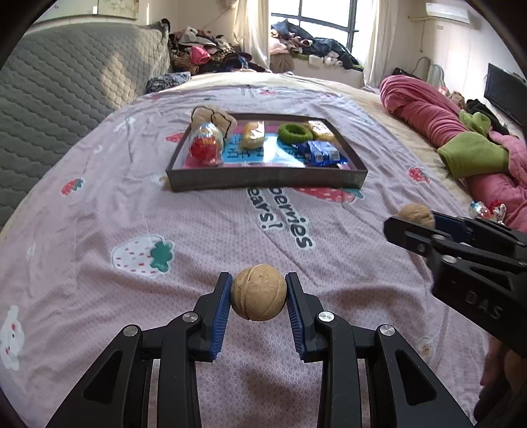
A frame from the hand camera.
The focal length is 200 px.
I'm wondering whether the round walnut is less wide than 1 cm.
No
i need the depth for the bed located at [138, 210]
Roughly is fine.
23 cm
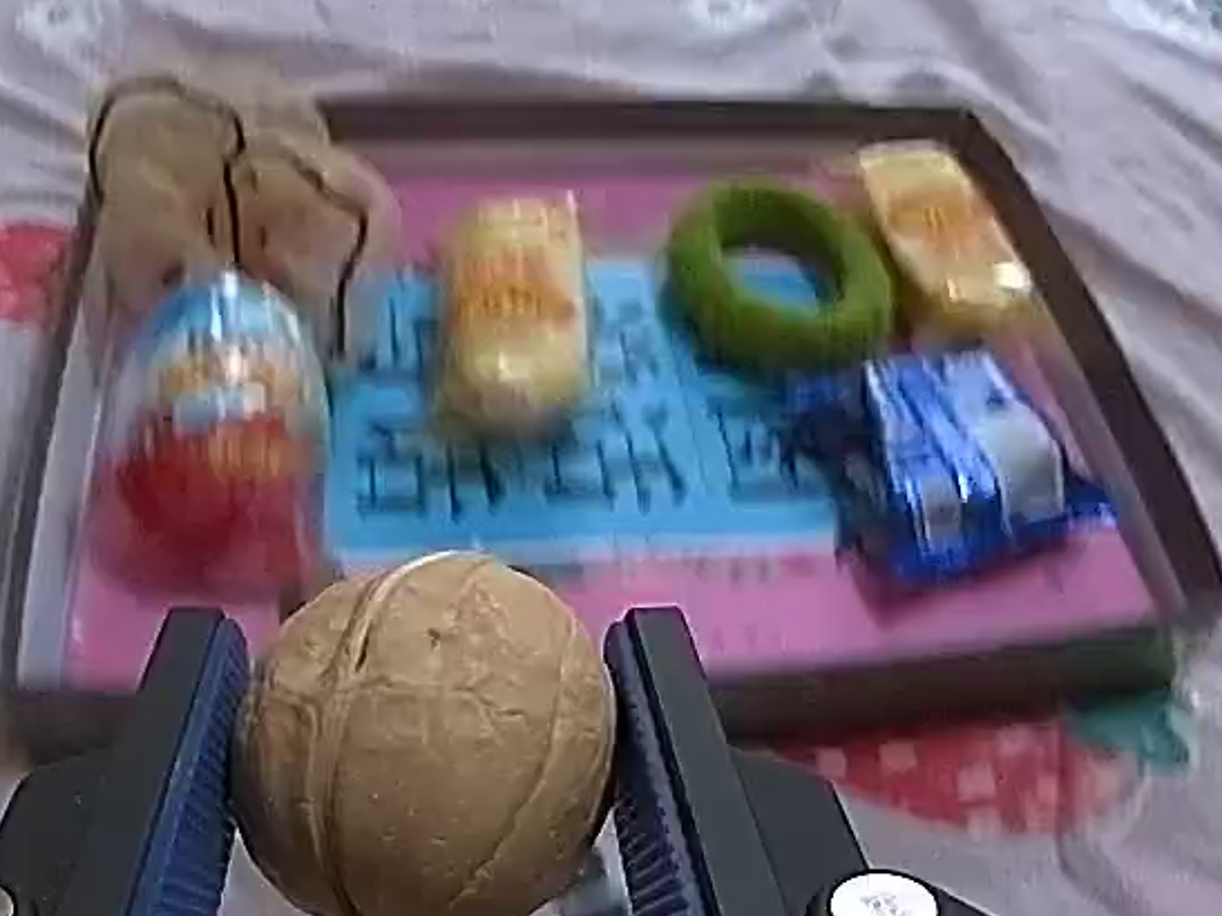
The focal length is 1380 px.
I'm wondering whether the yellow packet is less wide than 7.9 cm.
Yes
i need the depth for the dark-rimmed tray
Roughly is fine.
39 cm
